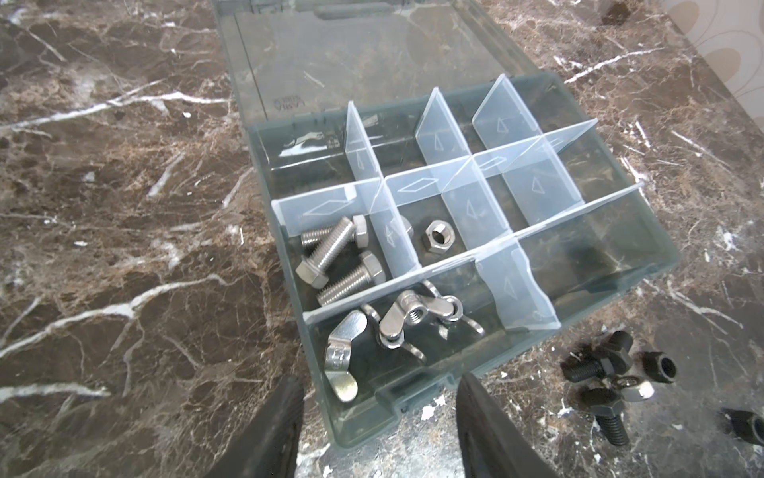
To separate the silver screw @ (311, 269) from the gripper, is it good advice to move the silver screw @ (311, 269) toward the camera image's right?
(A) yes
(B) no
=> B
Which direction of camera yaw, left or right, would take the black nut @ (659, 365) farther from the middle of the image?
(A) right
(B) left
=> B
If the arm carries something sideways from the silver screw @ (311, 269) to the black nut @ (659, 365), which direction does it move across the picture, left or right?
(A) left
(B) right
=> B
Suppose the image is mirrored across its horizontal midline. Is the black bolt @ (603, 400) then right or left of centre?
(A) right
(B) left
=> A
